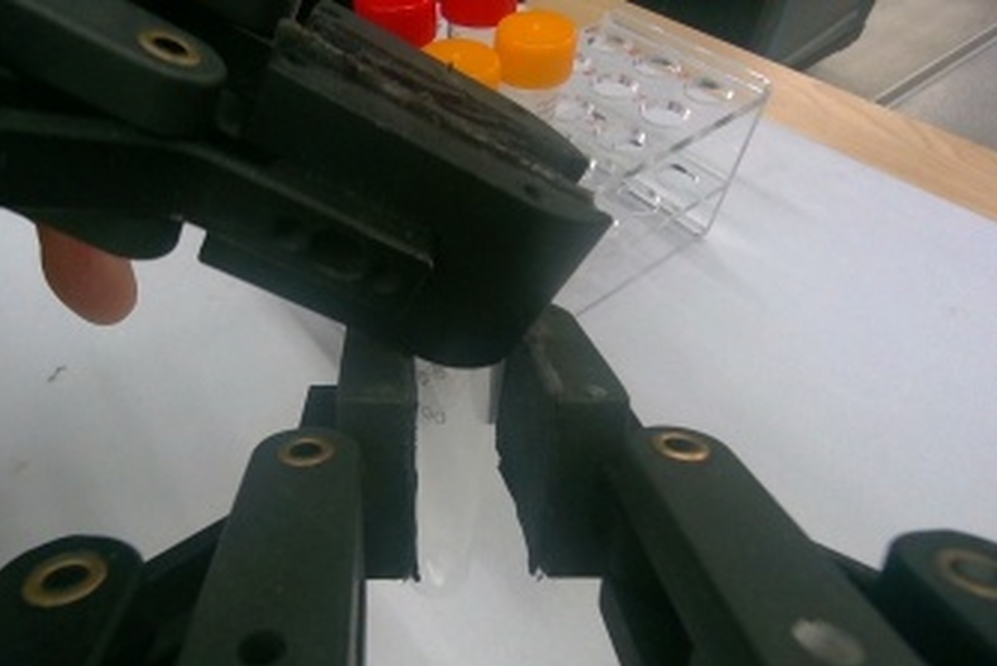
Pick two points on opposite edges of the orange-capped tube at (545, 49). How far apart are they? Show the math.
True size ≈ 1.9 cm
Endpoints: (497, 49), (574, 49)
Size in the image = 574 - 497 = 77 px
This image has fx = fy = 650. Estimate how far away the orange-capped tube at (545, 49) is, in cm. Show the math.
Depth = focal length · true size / size in the image = 650 · 1.9 / 77 = 16.0 cm
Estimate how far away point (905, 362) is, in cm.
24.5
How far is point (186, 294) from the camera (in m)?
0.276
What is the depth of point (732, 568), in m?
0.064
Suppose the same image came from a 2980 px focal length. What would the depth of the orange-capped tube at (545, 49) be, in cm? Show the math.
Depth = focal length · true size / size in the image = 2980 · 1.9 / 77 = 73.5 cm
